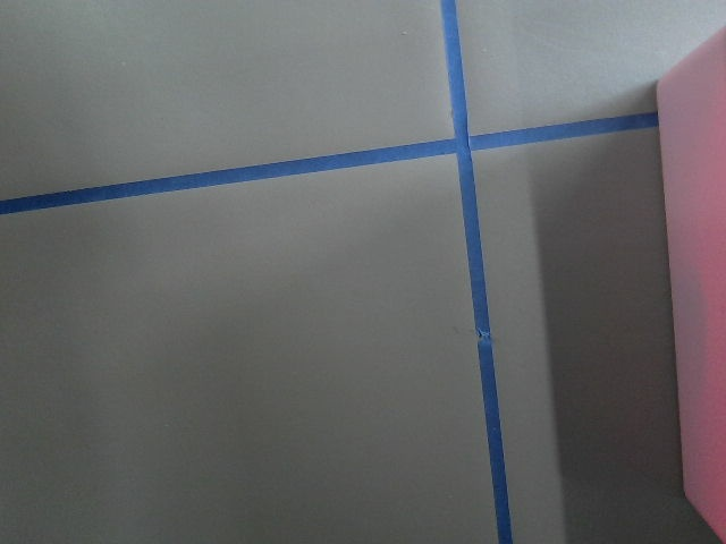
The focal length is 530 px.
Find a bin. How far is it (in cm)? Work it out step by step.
Position in the image: (698, 285)
Opposite edges: (691, 53), (691, 502)
Size in pixels = 502 - 53 = 449 px
Real size ≈ 29.3 cm
Depth = focal length * real size / size in pixels = 530 * 29.3 / 449 = 34.6 cm
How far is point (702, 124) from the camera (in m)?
0.295
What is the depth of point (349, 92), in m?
0.364
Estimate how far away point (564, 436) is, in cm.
37.7
